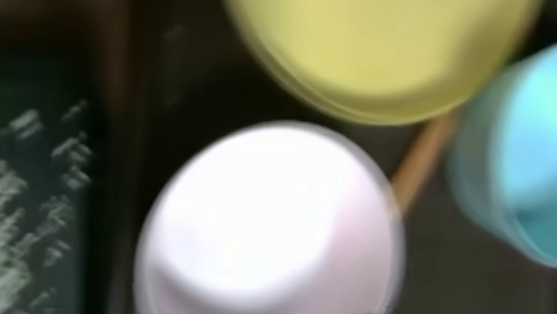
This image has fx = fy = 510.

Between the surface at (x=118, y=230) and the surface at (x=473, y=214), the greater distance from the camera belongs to the surface at (x=473, y=214).
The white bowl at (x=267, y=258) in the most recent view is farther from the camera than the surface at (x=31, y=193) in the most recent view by 49 mm.
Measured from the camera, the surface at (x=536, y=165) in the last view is 334 mm away.
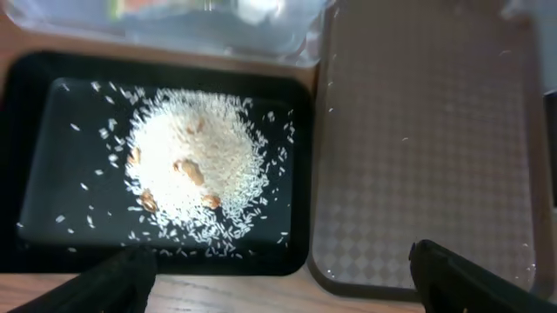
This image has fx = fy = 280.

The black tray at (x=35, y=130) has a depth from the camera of 264 mm.
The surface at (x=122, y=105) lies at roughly 284 mm from the camera.
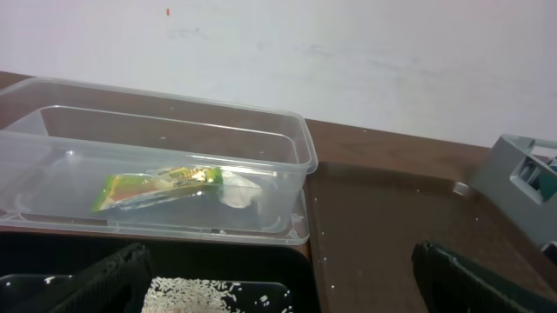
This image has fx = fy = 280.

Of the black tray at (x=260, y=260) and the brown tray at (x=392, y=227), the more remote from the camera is the brown tray.
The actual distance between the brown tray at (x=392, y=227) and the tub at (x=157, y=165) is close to 289 mm.
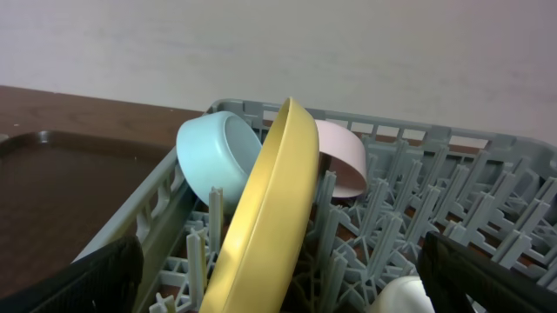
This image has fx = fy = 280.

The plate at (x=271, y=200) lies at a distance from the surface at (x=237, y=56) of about 503 mm.
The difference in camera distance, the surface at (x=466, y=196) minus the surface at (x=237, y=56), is -152 mm.
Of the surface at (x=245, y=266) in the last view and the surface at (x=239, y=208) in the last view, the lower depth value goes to the surface at (x=245, y=266) in the last view.
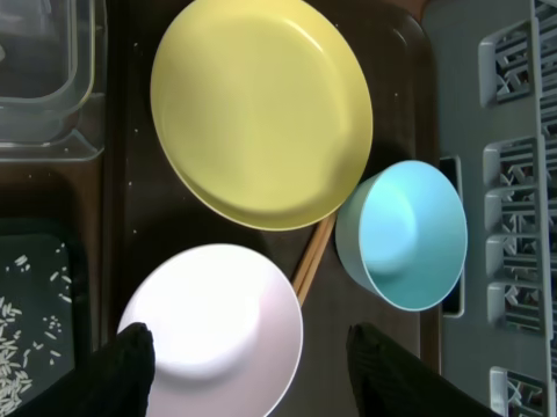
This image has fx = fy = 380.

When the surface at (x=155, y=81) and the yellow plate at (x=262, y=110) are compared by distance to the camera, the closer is the surface at (x=155, y=81).
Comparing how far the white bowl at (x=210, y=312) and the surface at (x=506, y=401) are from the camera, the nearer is the white bowl at (x=210, y=312).
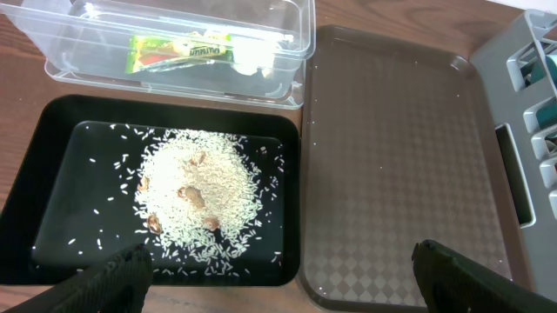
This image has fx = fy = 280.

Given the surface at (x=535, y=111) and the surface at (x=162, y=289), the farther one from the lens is the surface at (x=535, y=111).
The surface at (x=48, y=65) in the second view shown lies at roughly 264 mm from the camera.
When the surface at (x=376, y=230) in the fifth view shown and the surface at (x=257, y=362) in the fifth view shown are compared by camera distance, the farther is the surface at (x=376, y=230) in the fifth view shown.
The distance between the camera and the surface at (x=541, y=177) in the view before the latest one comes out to 305 mm.
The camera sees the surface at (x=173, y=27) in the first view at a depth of 238 mm.
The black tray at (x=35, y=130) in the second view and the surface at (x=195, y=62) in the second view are 165 mm apart.
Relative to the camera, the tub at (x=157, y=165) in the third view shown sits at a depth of 254 mm.
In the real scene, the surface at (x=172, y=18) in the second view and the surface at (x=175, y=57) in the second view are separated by 44 mm, point to point.
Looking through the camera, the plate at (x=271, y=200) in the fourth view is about 115 mm away.
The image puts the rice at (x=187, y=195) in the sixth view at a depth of 313 mm.
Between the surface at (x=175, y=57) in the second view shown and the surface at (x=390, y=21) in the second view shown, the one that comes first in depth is the surface at (x=175, y=57) in the second view shown.
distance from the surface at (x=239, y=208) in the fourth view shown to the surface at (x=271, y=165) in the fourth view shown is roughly 56 mm
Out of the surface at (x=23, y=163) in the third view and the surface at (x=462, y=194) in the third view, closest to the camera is the surface at (x=23, y=163) in the third view.
